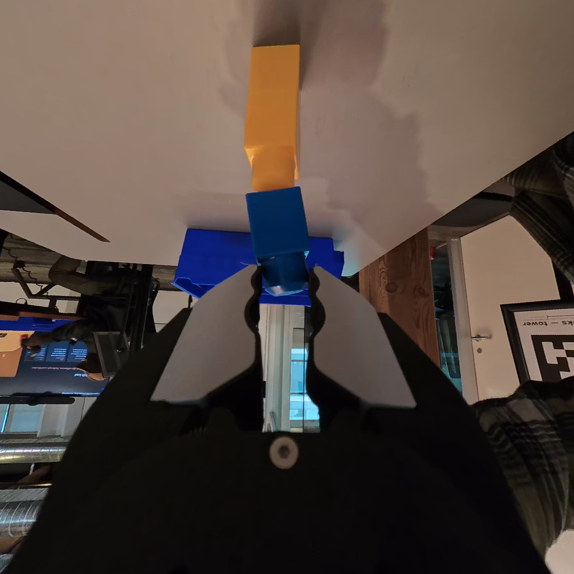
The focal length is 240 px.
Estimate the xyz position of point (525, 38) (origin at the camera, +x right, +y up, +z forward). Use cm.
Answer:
(14.5, 15.1, 14.7)

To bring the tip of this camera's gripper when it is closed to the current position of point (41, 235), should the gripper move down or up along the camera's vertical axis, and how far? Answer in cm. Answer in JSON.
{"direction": "up", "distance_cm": 9.4}

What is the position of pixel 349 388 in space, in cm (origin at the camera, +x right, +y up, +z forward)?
(1.7, -2.8, 6.6)

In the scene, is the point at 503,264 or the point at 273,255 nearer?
the point at 273,255

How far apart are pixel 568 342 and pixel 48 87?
3.386 feet

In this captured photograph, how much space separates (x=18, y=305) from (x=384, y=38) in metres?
2.610

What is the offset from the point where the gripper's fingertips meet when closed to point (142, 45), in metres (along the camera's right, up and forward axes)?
(-0.094, 0.148, 0.014)

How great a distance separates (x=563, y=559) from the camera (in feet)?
4.570

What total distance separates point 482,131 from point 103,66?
0.306m

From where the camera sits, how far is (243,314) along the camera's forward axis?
0.091 meters

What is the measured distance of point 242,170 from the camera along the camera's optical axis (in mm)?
273

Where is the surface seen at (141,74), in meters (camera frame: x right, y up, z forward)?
(-0.105, 0.154, 0.175)

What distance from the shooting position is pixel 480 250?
6.697ft

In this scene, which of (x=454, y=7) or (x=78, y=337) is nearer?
(x=454, y=7)

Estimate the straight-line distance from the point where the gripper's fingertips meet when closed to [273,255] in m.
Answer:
0.016

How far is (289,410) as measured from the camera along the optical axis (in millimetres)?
4140

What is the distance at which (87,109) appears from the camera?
204 mm

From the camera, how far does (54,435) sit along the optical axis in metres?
4.005

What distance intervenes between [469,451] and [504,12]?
0.735 ft

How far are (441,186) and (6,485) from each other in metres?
5.765

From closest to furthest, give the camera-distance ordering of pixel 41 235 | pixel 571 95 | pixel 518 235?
pixel 571 95 < pixel 41 235 < pixel 518 235

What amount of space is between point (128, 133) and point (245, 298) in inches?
9.38

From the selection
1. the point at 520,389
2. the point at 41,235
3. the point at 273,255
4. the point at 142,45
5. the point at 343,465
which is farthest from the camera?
the point at 41,235

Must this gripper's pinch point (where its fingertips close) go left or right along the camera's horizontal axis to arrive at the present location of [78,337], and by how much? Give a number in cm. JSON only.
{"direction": "left", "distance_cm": 162.9}

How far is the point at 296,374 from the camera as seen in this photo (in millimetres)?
4570

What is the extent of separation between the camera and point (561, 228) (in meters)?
0.319
